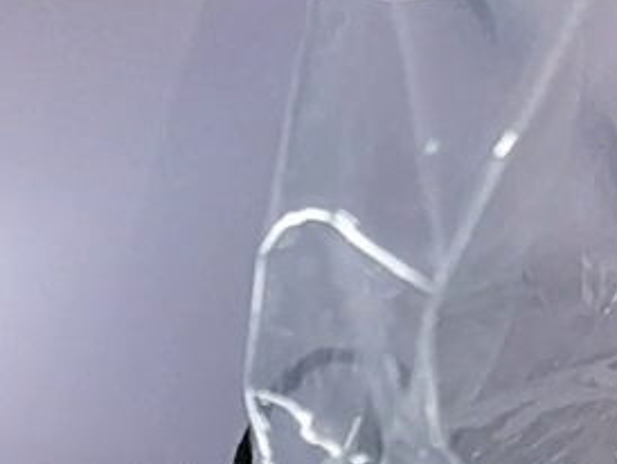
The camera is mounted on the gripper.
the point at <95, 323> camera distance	74 centimetres
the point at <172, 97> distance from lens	80 centimetres
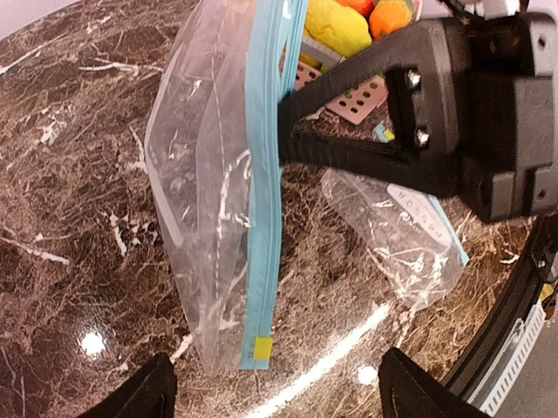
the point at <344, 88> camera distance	10 centimetres
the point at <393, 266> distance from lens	29 centimetres
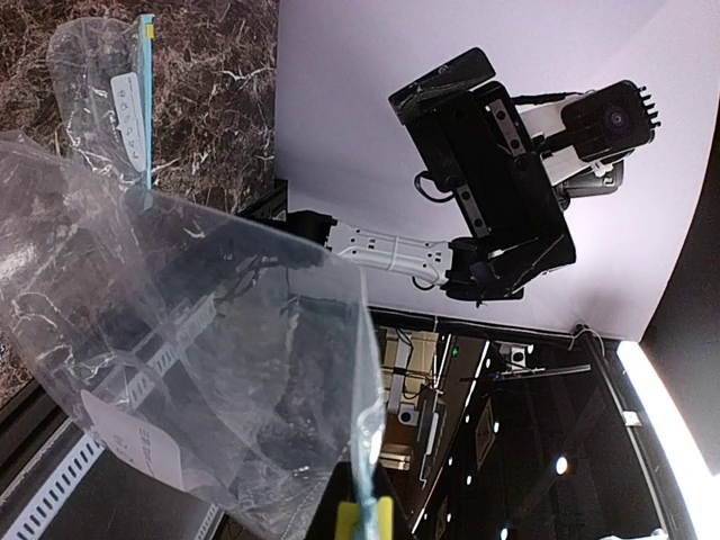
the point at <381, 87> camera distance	69 centimetres
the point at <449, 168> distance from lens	23 centimetres
